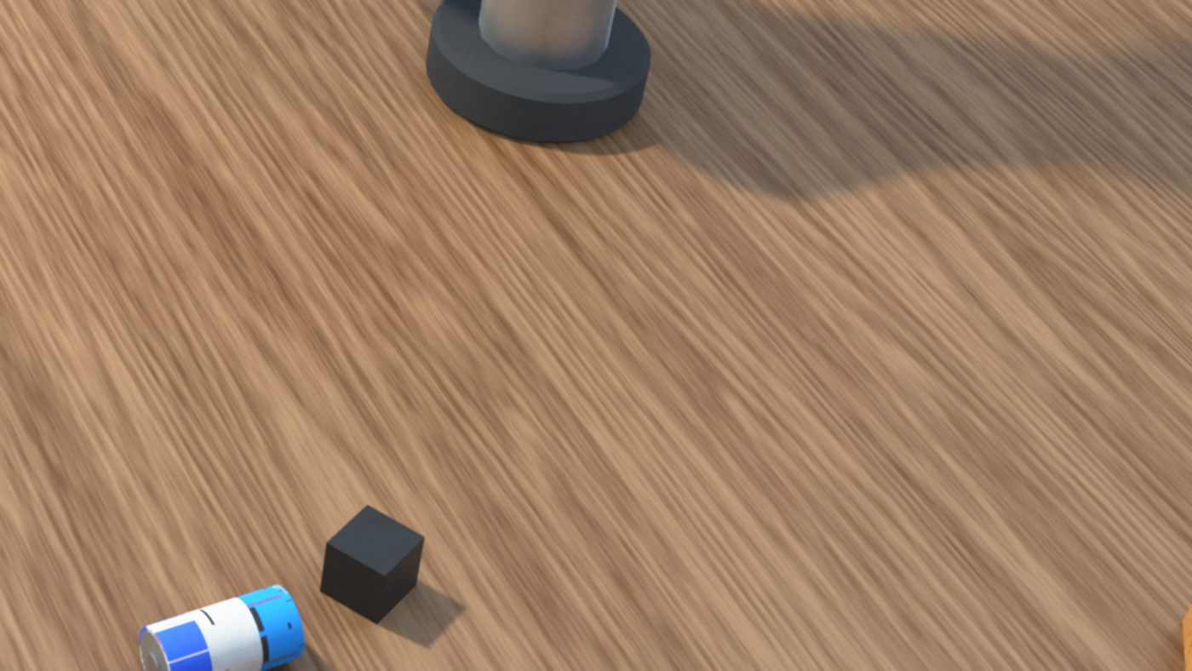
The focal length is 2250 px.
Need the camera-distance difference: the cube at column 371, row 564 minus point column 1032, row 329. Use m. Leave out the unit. -0.27
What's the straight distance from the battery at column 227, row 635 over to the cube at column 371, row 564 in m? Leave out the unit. 0.08
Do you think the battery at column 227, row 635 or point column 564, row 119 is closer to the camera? battery at column 227, row 635
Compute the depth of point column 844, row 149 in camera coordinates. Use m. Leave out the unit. 1.35
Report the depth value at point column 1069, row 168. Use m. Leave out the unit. 1.38
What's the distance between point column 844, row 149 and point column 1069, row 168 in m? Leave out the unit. 0.14
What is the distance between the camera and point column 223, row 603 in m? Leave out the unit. 0.95
